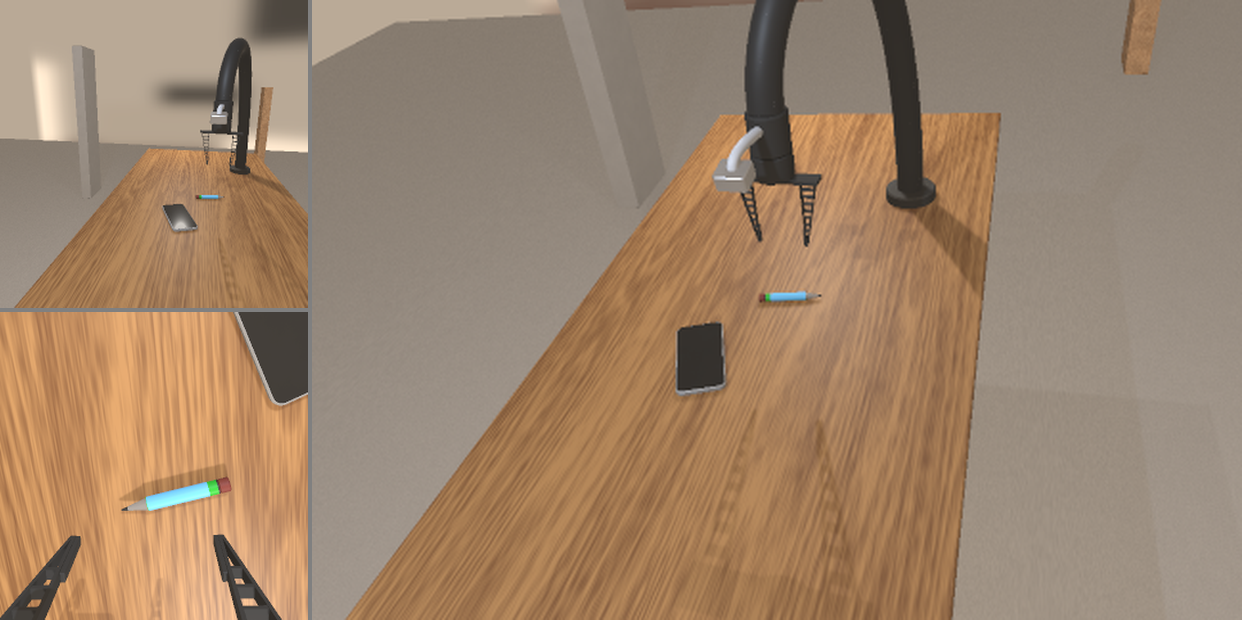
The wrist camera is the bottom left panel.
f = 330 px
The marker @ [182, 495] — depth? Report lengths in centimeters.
~29.3 cm
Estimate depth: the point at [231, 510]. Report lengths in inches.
~12.2 in
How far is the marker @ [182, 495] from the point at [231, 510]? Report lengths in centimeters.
~5.2 cm
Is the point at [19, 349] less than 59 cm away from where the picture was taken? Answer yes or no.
Yes
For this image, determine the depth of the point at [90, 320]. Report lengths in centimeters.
~25.4 cm
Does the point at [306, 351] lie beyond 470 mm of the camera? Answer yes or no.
No
